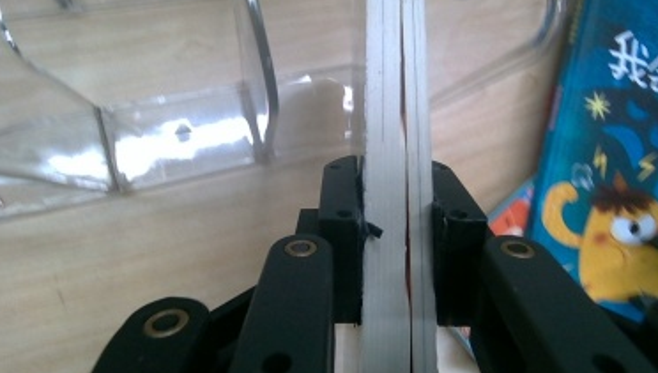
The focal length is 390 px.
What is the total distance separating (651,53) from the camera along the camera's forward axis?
24.4cm

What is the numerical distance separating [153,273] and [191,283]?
2.1 cm

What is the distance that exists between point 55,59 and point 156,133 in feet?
0.210

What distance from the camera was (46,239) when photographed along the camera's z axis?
0.205 meters

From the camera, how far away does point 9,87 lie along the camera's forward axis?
20.6 centimetres

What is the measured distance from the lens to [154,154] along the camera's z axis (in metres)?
0.215

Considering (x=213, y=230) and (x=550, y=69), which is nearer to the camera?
(x=213, y=230)

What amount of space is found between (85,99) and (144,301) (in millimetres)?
113

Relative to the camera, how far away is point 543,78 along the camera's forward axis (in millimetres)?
263

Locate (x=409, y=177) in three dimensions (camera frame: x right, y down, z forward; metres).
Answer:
(0.019, -0.002, 0.090)

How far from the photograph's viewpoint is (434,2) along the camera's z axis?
0.250m

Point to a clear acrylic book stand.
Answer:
(184,135)

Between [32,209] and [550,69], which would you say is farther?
[550,69]

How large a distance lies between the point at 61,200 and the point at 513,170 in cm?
27.1

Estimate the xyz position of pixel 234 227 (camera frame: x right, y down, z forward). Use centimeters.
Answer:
(-5.3, 2.3, 22.1)

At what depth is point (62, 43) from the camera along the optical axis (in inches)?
8.30

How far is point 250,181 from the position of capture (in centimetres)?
22.4

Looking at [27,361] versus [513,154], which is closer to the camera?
[27,361]
